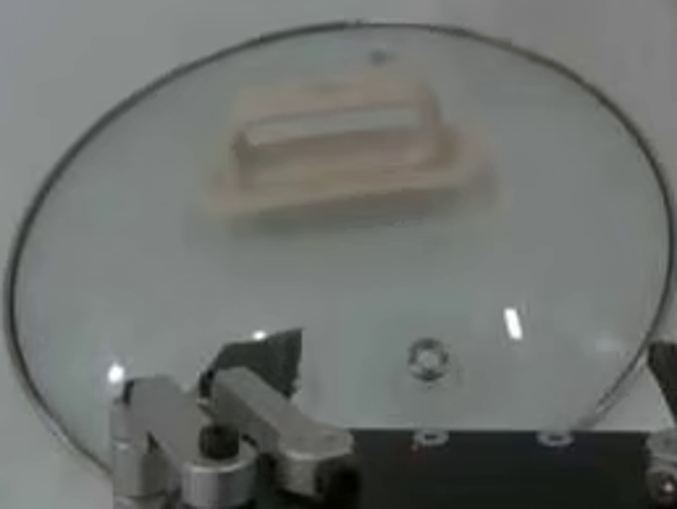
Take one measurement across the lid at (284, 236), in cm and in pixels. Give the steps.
True size ≈ 27.1 cm
Edge pixels: (15, 254), (670, 211)
Size in pixels = √((670 − 15)² + (254 − 211)²) = 656 px
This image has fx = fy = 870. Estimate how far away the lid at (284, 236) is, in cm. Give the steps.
Distance from the camera = focal length × true size / size in pixels = 870 × 27.1 / 656 = 35.9 cm
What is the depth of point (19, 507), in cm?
27.4
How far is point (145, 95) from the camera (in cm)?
43.2
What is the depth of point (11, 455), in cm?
28.9
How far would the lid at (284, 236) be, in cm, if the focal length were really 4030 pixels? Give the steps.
Distance from the camera = focal length × true size / size in pixels = 4030 × 27.1 / 656 = 166.5 cm
